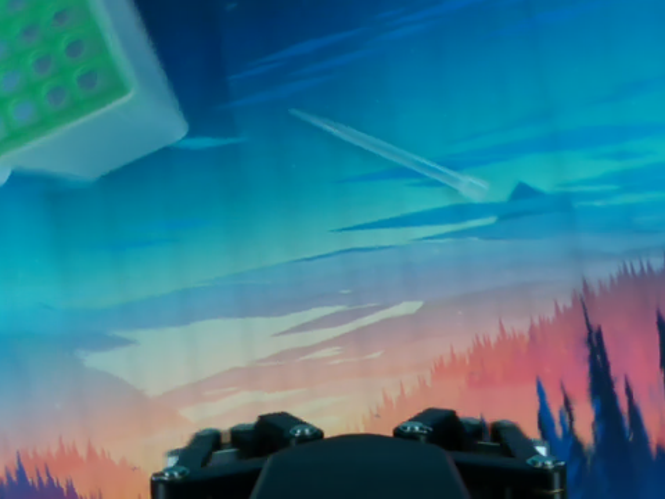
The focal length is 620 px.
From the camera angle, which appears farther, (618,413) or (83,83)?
(618,413)

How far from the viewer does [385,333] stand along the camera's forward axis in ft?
1.45

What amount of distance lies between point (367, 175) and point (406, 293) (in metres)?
0.09

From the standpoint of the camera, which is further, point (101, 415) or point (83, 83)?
point (101, 415)

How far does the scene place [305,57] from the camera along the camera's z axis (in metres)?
0.45

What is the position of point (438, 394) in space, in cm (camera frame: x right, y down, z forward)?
(7.5, 10.3, 44.1)

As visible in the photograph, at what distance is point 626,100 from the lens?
43.5 centimetres

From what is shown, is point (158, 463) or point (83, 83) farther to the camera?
point (158, 463)

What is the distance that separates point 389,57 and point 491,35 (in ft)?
0.24

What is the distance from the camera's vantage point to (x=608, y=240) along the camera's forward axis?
0.43m

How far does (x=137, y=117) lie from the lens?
0.36 m

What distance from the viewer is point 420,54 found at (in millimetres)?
441

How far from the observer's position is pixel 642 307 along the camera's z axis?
43.5 cm

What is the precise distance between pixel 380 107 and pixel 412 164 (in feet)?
0.15

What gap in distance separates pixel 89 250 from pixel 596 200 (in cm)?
36.0

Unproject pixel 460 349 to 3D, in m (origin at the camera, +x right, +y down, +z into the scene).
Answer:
(0.091, 0.071, 0.440)

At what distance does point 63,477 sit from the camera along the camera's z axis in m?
0.45

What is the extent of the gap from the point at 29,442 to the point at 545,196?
404 mm

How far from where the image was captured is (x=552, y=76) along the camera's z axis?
43.7cm

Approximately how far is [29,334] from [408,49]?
0.33m

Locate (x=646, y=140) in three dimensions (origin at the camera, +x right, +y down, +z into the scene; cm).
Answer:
(22.1, -7.7, 43.5)
